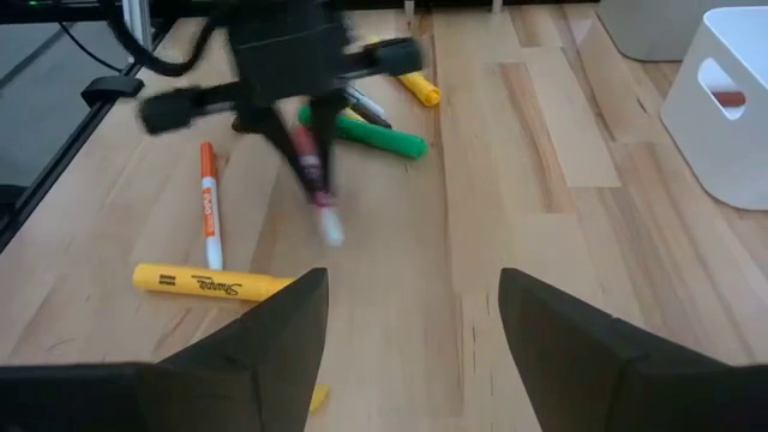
<question>With sorted(objs, key=lambda o: o.x), would the orange marker at column 209, row 205 appear after or before a detection at the image's centre column?</question>
<answer>before</answer>
<question>To fix the centring error on the yellow marker at column 211, row 285, should the camera be rotated left or right?</question>
<answer>left</answer>
